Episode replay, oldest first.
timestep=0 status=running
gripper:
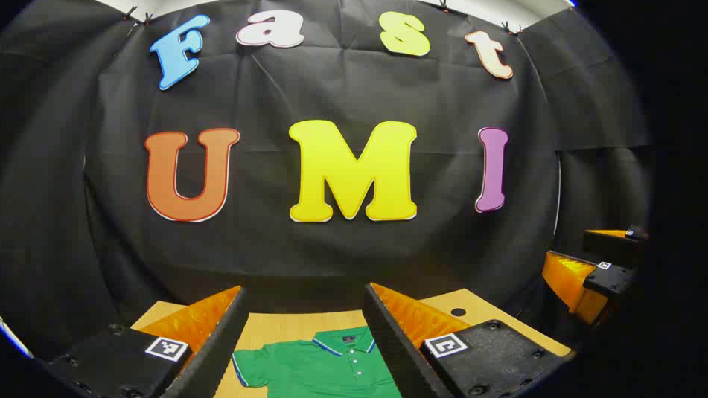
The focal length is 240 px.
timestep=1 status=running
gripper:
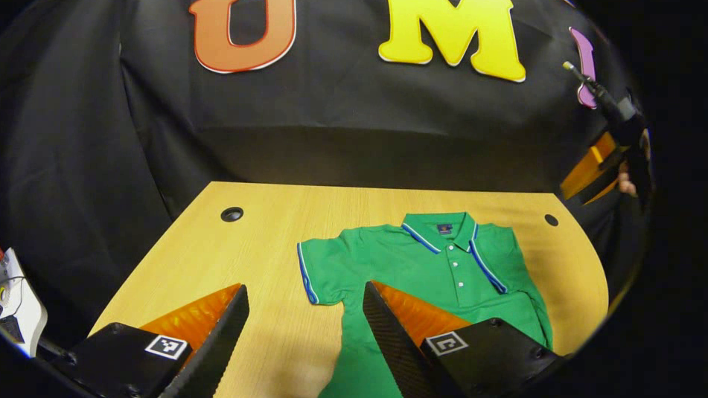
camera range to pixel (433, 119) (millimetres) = 467
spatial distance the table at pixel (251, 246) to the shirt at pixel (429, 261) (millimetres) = 324
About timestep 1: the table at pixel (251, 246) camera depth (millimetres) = 402
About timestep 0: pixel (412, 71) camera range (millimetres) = 636
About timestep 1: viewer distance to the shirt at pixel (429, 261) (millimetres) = 390
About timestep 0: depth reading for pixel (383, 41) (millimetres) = 617
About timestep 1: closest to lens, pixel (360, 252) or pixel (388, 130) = pixel (360, 252)
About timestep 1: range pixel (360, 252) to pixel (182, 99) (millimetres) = 587
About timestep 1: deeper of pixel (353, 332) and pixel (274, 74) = pixel (274, 74)
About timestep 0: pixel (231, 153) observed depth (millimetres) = 551
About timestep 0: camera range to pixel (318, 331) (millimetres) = 531
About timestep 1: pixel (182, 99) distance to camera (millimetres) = 435
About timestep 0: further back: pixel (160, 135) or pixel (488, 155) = pixel (488, 155)
